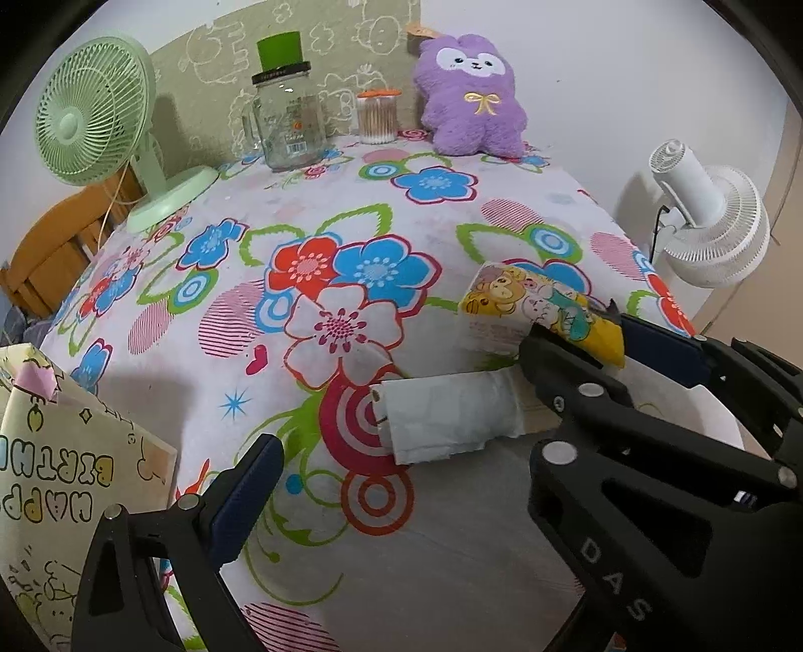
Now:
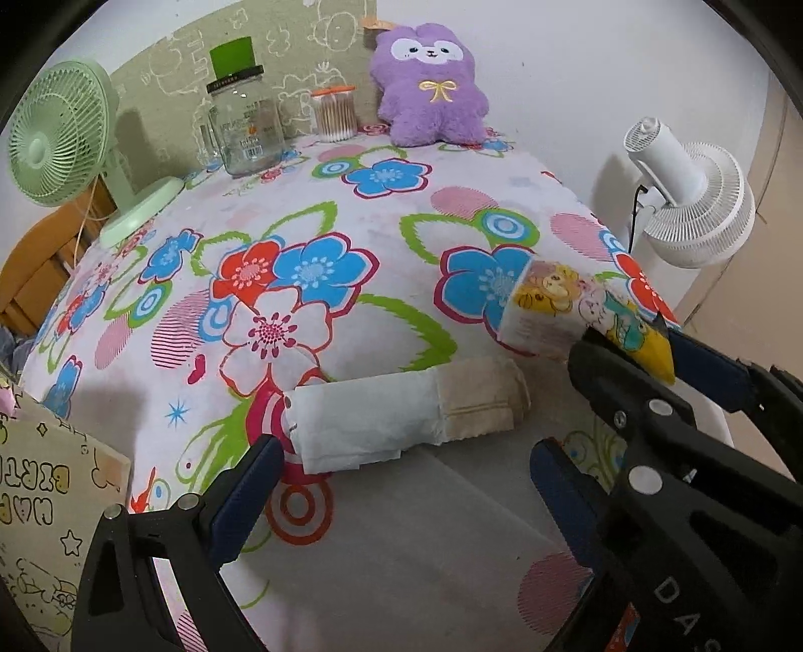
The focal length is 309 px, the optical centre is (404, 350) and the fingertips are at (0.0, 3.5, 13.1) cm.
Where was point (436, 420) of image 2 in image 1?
[513, 415]
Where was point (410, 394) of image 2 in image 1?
[488, 391]
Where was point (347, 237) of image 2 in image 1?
[407, 241]
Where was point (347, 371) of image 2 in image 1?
[421, 368]
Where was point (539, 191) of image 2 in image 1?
[579, 210]
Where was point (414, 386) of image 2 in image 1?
[491, 384]
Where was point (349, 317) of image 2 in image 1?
[418, 318]
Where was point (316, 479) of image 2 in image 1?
[397, 470]
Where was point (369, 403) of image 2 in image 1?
[453, 399]
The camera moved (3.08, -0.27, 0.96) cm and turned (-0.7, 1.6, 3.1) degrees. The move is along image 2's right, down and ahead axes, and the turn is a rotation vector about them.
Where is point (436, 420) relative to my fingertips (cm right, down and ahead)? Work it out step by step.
Match in image 1: (513, 415)
Lens distortion: too large to triangulate
Estimated depth ≈ 11.0 cm
Right of the camera = (x - centre x) · depth / focal length = (436 - 404) · 11.0 / 309 = 1.1 cm
Down from the camera = (y - centre y) · depth / focal length = (420 - 350) · 11.0 / 309 = 2.5 cm
From the fingertips = (right, down, depth) - fingertips = (1.1, 2.5, 11.0) - (0.0, 3.5, 13.1) = (1.1, -1.0, -2.1) cm
Is that point where the fingertips would close? maybe
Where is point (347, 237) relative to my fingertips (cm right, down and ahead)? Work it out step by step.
Match in image 1: (407, 241)
Lens distortion: too large to triangulate
Estimated depth ≈ 19.9 cm
Right of the camera ≈ -3.9 cm
Down from the camera ≈ -7.7 cm
From the fingertips = (right, down, depth) - fingertips = (-3.9, -7.7, 19.9) - (0.0, 3.5, 13.1) = (-3.9, -11.2, 6.8) cm
Is that point where the fingertips would close? no
